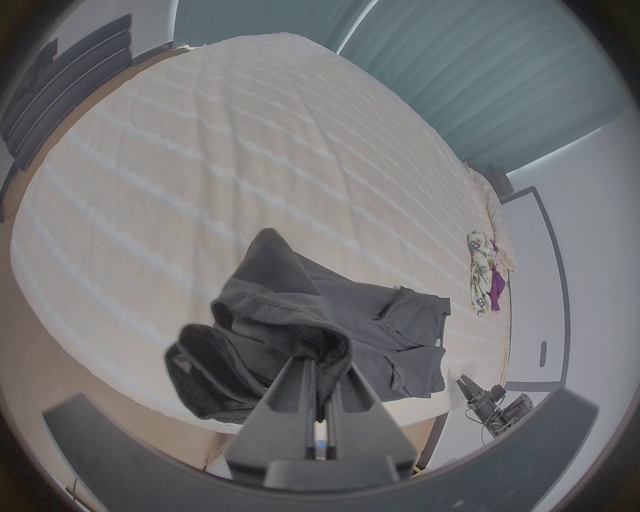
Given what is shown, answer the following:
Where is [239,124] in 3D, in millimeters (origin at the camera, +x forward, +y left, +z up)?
(243, 142, 234)

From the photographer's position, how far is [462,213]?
1.969ft

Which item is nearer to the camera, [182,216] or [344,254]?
[182,216]

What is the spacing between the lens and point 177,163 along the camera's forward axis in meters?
0.185

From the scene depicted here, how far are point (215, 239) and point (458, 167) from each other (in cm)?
127.2

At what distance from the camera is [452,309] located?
39.6 centimetres

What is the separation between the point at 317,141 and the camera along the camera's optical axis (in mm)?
311

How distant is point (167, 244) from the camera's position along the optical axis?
0.542 ft

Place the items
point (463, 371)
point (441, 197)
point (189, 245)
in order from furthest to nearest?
1. point (441, 197)
2. point (463, 371)
3. point (189, 245)

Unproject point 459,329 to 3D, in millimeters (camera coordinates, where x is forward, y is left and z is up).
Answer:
(399, -410, -215)

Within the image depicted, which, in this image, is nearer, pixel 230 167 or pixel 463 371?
pixel 230 167

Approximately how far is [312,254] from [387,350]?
0.202m

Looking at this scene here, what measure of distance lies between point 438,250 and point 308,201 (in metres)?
0.386

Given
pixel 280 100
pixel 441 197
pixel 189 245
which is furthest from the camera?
pixel 441 197

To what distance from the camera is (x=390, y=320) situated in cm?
26.2

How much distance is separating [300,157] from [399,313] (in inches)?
12.76

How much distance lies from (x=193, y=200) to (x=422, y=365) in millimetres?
484

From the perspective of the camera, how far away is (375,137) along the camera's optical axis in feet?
1.386

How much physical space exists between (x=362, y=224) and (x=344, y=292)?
135mm

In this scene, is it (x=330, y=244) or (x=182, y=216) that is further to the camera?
(x=330, y=244)

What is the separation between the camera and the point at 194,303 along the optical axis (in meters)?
0.168

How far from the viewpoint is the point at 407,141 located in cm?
52.7

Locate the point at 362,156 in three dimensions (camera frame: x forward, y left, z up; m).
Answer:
(0.365, -0.101, 0.234)
